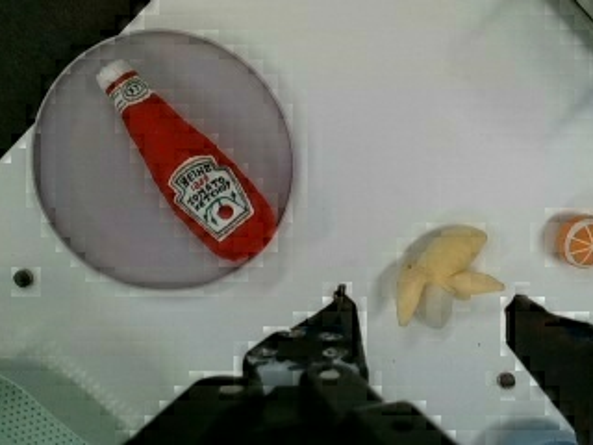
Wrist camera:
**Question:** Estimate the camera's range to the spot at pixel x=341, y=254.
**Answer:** About 55.5 cm.

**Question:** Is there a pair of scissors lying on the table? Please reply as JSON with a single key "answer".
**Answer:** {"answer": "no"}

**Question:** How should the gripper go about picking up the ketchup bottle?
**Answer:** Grip it gently across its narrower part, with the fingers on either side, and lift it straight up.

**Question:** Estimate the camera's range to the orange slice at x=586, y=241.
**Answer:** It's 53.1 cm away.

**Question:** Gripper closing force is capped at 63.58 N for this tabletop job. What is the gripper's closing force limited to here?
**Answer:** 63.58 N

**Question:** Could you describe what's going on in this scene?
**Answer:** A black gripper reaches in over a white surface from the bottom of the view. A red ketchup bottle lies on a round greyish-lilac plate at the upper left, and a yellow object with several pointed, petal-like parts sits to the right. Part of an orange citrus-like piece shows at the right edge, and a pale green perforated item is in the bottom left corner.

